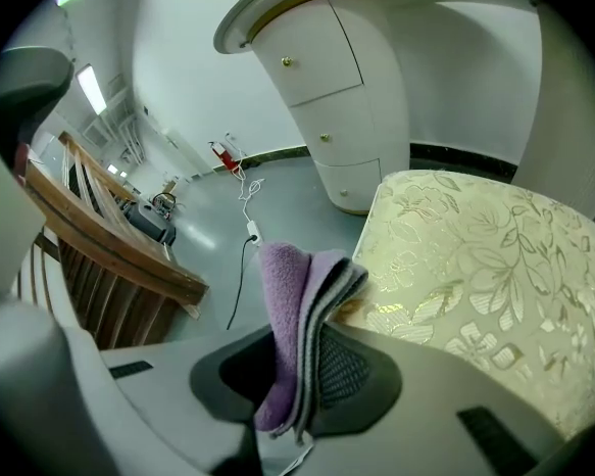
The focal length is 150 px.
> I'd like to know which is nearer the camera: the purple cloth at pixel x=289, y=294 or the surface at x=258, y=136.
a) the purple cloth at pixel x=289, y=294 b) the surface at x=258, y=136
a) the purple cloth at pixel x=289, y=294
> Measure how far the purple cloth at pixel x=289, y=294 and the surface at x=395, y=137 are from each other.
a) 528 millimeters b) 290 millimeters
a) 528 millimeters
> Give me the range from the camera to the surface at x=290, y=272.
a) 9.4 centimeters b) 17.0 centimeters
a) 9.4 centimeters
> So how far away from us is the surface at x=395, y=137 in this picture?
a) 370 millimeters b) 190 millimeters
a) 370 millimeters
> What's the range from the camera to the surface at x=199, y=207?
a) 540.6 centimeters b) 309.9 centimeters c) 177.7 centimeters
c) 177.7 centimeters
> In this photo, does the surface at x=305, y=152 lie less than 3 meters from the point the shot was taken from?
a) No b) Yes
b) Yes
